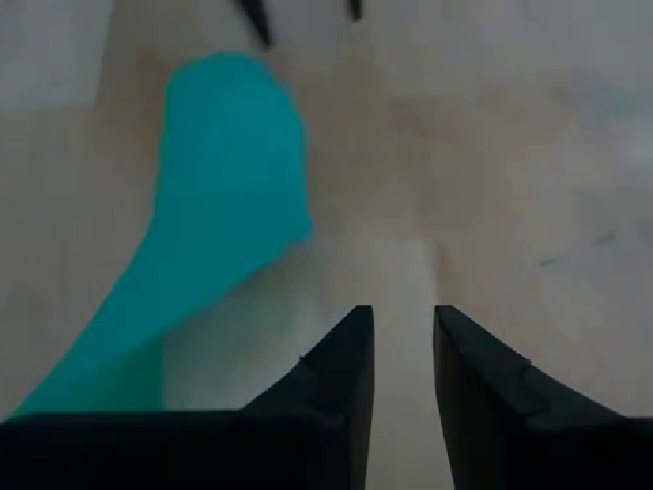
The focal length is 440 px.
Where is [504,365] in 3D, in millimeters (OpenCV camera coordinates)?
(29, 20, 71)

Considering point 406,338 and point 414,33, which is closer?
point 406,338

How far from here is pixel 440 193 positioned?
0.18 metres

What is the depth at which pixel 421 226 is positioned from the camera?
0.563ft

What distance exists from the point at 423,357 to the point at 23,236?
0.15 metres

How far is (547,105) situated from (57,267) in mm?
219

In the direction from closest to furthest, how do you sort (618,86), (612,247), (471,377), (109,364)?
(471,377), (109,364), (612,247), (618,86)

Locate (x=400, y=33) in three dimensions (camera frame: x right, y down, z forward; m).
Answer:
(0.039, -0.111, 0.230)

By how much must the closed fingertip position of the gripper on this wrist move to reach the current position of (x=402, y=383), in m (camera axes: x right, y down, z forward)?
(0.007, 0.026, 0.035)

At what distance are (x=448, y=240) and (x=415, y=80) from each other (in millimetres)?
89

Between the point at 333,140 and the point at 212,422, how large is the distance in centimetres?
16.9

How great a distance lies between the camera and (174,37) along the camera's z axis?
0.740 ft

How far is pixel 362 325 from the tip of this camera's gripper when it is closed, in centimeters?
2.1

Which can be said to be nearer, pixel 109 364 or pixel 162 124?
pixel 109 364

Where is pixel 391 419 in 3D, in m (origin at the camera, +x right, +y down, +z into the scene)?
(0.020, 0.055, 0.137)

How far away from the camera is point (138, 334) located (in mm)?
147

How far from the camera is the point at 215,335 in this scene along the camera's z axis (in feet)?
0.49

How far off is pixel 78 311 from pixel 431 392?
0.12 metres

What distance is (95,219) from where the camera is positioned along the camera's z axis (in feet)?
0.57

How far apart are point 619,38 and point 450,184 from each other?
0.15 metres

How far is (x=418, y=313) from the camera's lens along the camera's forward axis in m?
0.15

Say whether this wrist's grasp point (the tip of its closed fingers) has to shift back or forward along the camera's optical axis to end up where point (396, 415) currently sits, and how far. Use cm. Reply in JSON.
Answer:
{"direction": "forward", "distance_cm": 3.0}

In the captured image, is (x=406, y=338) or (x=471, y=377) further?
(x=406, y=338)

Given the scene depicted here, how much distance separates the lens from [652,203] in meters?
0.18

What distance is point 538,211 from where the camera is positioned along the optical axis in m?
0.17

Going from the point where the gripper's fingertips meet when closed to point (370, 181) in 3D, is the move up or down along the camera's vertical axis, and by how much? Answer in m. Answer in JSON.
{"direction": "up", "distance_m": 0.045}

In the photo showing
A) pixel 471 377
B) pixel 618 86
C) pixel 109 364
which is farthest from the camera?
pixel 618 86
